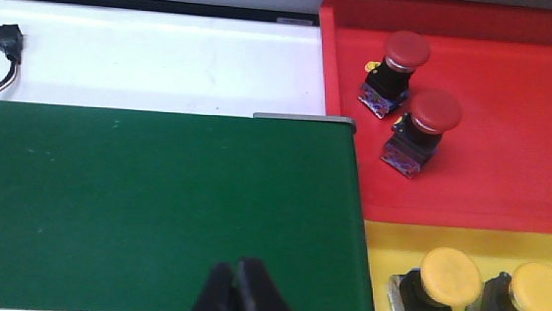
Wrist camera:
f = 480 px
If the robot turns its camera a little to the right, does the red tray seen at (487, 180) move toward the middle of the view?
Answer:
Yes.
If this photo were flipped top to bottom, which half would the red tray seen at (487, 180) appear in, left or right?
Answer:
Right.
